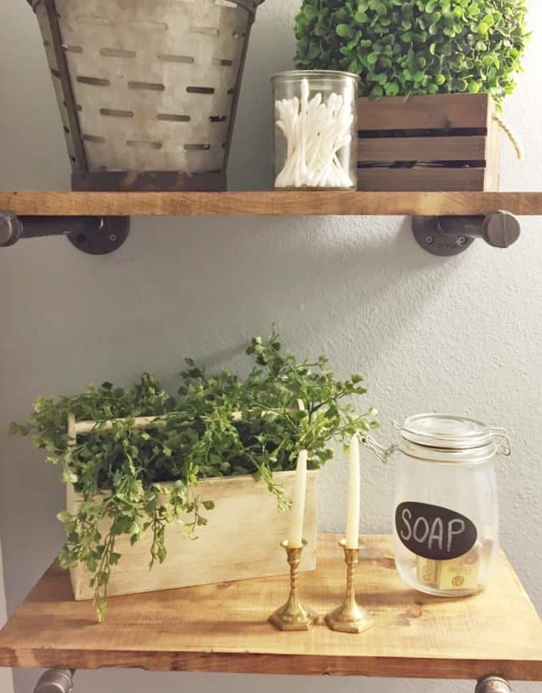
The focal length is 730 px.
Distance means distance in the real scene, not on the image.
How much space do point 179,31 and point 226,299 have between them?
337mm

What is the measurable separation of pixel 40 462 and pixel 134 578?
0.76 feet

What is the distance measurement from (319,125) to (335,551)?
0.51 m

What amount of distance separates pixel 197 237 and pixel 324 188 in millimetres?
254

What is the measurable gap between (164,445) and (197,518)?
8 centimetres

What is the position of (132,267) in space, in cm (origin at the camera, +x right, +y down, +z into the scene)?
(-17, -10, 90)

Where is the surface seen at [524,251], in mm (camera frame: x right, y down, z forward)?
(304, -114, 881)

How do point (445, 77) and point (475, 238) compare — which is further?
point (475, 238)

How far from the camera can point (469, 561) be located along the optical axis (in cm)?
81

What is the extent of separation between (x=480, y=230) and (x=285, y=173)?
0.19 m

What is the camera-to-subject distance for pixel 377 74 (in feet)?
2.30

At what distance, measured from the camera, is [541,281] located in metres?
0.89

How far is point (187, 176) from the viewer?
0.70 metres

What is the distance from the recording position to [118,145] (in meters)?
0.68

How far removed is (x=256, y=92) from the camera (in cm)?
85

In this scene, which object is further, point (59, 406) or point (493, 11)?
point (59, 406)

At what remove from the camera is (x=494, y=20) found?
682mm

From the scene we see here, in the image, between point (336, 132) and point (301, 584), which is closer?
point (336, 132)

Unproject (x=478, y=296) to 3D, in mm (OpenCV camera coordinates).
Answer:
(252, -61, 892)

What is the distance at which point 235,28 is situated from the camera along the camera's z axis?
27.3 inches

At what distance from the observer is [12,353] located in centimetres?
92
